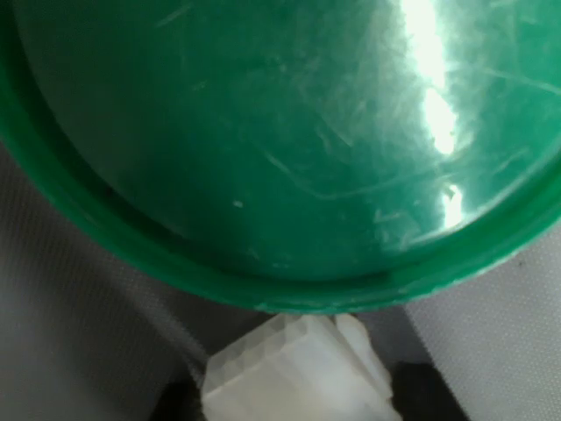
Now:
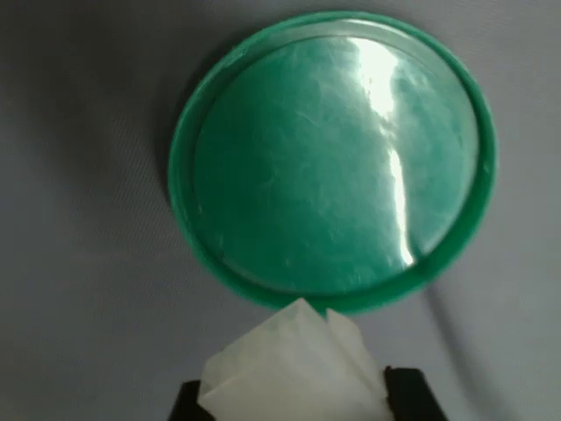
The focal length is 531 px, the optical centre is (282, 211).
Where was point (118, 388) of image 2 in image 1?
out of view
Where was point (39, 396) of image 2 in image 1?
out of view
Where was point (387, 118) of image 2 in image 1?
out of view
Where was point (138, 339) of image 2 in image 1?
out of view
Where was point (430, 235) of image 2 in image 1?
[534, 140]
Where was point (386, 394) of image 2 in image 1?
on the gripper
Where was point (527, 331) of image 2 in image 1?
out of view
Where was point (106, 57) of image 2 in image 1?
out of view
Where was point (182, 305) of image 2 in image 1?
[50, 294]
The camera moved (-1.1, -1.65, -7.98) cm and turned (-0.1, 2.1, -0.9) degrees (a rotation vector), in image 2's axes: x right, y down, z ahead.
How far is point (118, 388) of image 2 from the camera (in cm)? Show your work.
Match in image 1: out of view, so can't triangulate
Depth ~ 18.3 cm
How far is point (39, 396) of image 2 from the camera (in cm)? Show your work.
Match in image 1: out of view, so can't triangulate
Depth ~ 18.4 cm
